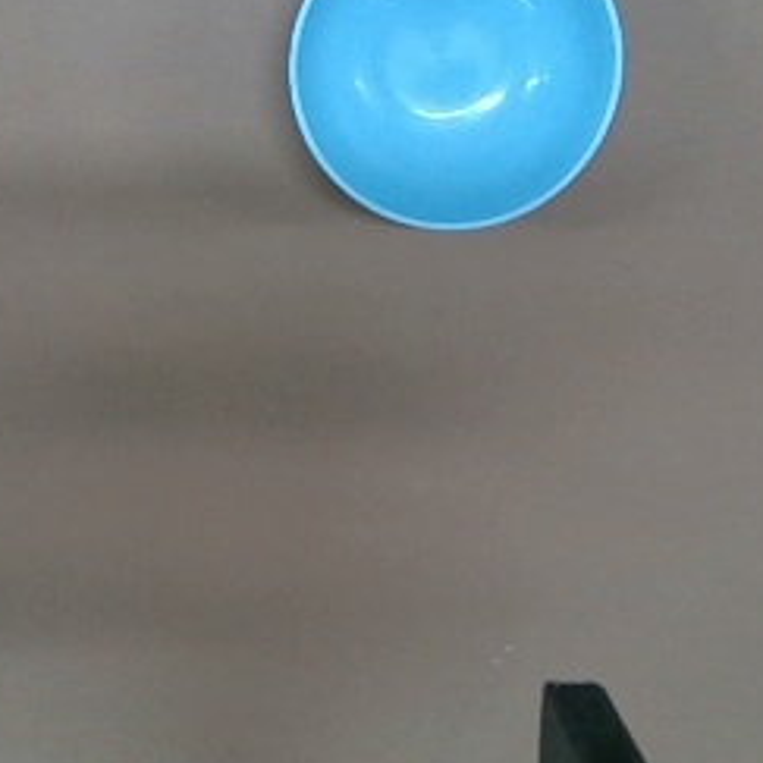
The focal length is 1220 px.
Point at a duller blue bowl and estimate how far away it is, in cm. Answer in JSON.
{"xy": [459, 39], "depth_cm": 52.6}
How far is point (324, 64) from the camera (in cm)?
51.5
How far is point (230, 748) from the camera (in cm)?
63.5
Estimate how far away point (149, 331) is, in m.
0.575
